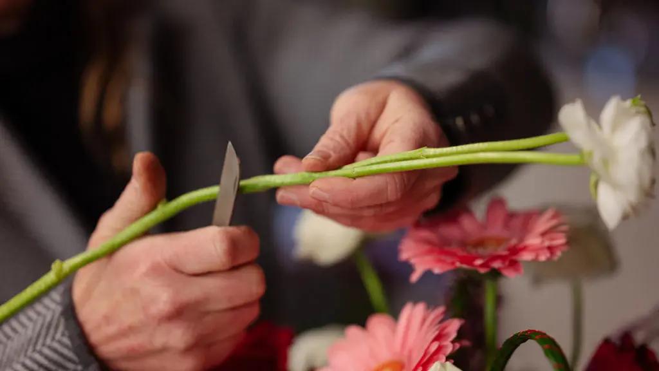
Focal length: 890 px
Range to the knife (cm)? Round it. 51 centimetres
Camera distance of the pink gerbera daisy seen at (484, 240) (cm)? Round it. 57 centimetres
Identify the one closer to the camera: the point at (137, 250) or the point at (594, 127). the point at (594, 127)
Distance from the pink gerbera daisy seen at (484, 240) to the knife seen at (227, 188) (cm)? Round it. 17 centimetres
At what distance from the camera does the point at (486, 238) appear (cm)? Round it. 57 centimetres
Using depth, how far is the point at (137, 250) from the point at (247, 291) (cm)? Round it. 7 centimetres
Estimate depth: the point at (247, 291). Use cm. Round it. 55 centimetres
